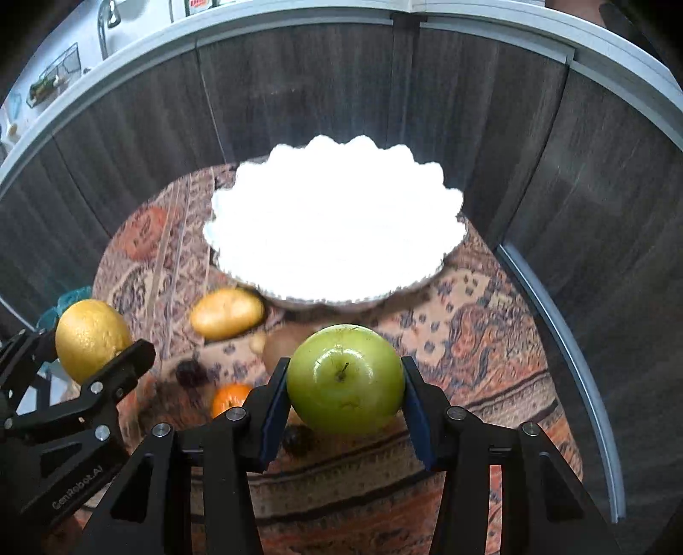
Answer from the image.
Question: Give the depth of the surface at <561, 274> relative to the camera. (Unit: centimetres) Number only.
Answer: 28.3

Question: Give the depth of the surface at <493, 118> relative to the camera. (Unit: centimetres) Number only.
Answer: 29.5

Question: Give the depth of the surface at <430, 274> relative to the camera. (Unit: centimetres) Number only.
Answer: 19.9

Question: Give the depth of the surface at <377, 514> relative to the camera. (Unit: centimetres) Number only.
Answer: 15.5

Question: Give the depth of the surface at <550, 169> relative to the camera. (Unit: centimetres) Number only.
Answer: 24.3

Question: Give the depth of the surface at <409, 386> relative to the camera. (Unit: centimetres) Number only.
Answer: 9.2

